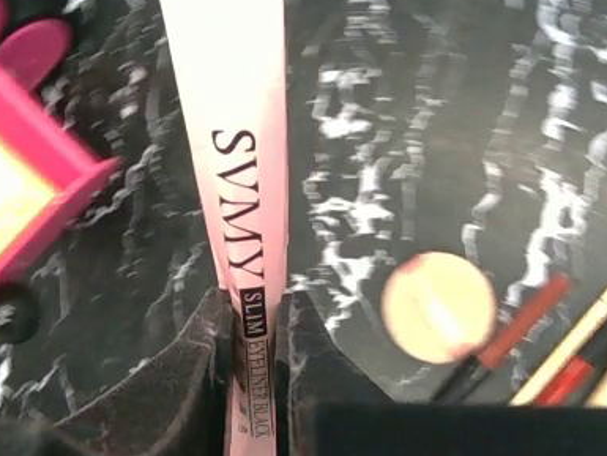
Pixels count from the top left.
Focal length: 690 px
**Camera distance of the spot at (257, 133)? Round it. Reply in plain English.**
The camera is 12 centimetres from the spot at (257, 133).

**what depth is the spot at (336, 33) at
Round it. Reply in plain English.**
Its depth is about 40 centimetres.

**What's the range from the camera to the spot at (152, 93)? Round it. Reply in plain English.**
Roughly 43 centimetres from the viewpoint.

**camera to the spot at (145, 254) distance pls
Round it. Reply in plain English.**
I'd say 43 centimetres.

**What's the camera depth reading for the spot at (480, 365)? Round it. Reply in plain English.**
The camera is 37 centimetres from the spot at (480, 365).

